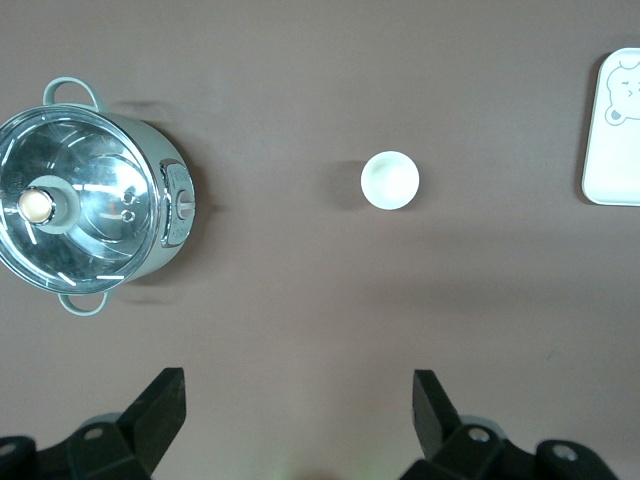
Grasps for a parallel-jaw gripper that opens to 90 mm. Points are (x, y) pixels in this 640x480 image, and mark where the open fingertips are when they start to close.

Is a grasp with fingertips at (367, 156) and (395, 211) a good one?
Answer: Yes

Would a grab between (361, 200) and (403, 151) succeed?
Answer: Yes

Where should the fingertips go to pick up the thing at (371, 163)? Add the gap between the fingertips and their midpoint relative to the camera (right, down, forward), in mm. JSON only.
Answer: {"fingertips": [[386, 212], [388, 147]], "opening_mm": 90, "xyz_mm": [90, -89, 544]}

